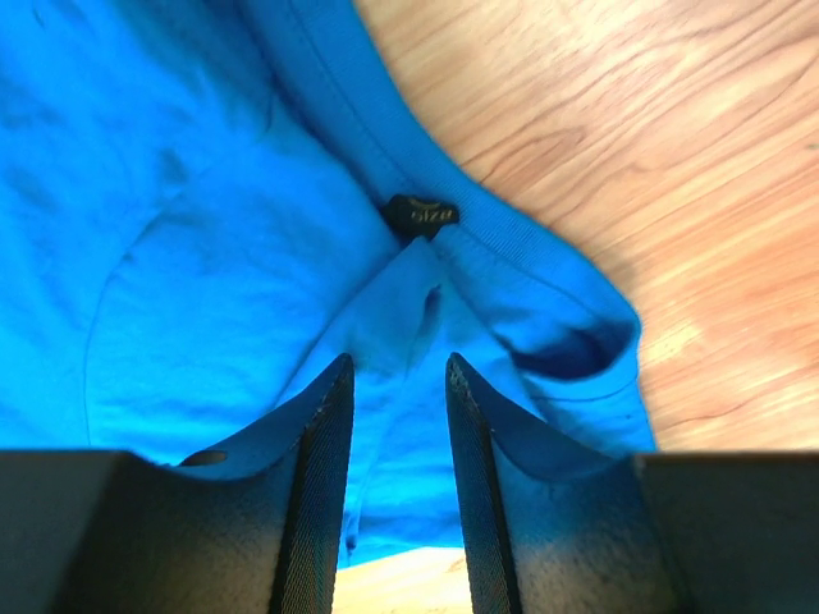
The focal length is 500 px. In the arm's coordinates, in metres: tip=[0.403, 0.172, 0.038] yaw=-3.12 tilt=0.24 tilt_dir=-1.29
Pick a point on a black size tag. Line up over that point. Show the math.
Black size tag: at (411, 216)
Going straight down, the gripper lands at: (401, 363)
Offset right in the picture ≈ 0.002 m
Offset up in the picture ≈ 0.045 m
Picture right, in the arm's axes = (cos(yaw), sin(yaw)) = (cos(-3.12), sin(-3.12)) = (-1.000, -0.022)
Picture up, in the arm's axes = (-sin(yaw), cos(yaw)) = (0.022, -1.000)
Move = offset right × picture right + offset up × picture up = 0.002 × (-1.000, -0.022) + 0.045 × (0.022, -1.000) = (-0.001, -0.045) m
New position = tip + move = (0.403, 0.172) + (-0.001, -0.045) = (0.402, 0.127) m
Distance to move = √((-0.001)² + (-0.045)²) = 0.045 m
Lined up before moving (within 0.02 m)? 0.045 ≥ 0.02, so no
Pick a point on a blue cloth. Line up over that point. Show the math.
Blue cloth: at (202, 154)
Going straight down, the gripper lands at: (401, 363)
Offset right in the picture ≈ -0.050 m
Offset up in the picture ≈ 0.062 m
Picture right, in the arm's axes = (cos(yaw), sin(yaw)) = (cos(-3.12), sin(-3.12)) = (-1.000, -0.022)
Picture up, in the arm's axes = (-sin(yaw), cos(yaw)) = (0.022, -1.000)
Move = offset right × picture right + offset up × picture up = -0.050 × (-1.000, -0.022) + 0.062 × (0.022, -1.000) = (0.051, -0.061) m
New position = tip + move = (0.403, 0.172) + (0.051, -0.061) = (0.454, 0.111) m
Distance to move = √(0.051² + (-0.061)²) = 0.080 m
Lined up before moving (within 0.02 m)? 0.080 ≥ 0.02, so no
